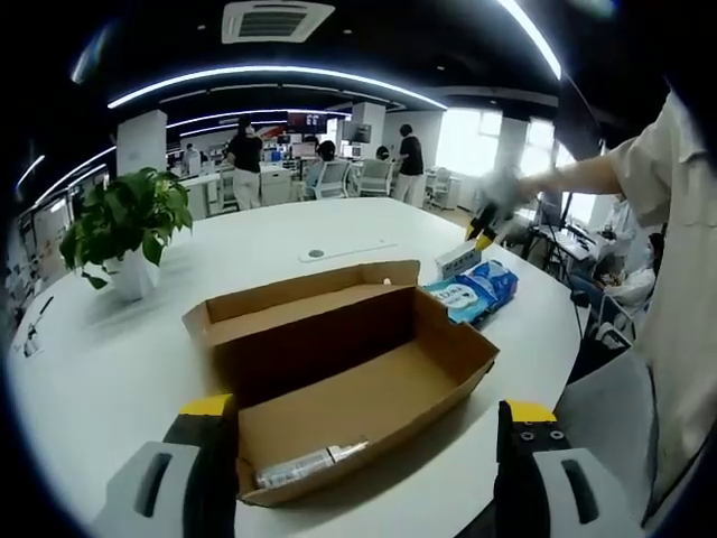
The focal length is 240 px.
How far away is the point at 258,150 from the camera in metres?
2.06

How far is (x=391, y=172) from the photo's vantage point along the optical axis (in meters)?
3.09

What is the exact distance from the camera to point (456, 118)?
389.6 centimetres

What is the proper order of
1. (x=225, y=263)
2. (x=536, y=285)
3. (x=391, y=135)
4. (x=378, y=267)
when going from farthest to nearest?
(x=391, y=135), (x=536, y=285), (x=225, y=263), (x=378, y=267)

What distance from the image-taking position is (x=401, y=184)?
340.3 centimetres

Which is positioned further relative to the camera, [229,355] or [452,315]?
[452,315]

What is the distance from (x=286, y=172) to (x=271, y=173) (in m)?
0.20

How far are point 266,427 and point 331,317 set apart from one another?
0.15 m

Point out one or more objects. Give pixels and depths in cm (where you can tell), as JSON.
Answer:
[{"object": "potted plant", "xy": [119, 229]}, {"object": "wipes pack", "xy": [477, 290], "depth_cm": 44.3}, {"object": "brown cardboard shoe box", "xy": [347, 369], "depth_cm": 30.8}, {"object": "white table", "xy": [269, 252], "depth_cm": 57.7}, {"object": "small tube", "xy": [304, 464], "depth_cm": 16.9}]

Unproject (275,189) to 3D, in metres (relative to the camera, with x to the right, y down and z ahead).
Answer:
(-1.200, -1.291, 2.616)

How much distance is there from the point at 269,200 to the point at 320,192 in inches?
28.72

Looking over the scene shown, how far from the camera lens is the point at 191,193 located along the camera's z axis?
2.06 metres

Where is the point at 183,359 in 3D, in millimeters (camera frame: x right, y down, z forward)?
(-287, 103, 268)

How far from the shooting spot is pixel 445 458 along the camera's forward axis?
208mm

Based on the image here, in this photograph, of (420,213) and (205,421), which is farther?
(420,213)

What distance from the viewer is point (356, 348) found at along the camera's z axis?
318mm

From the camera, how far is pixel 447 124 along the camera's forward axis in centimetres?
410.7

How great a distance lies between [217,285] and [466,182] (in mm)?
5009
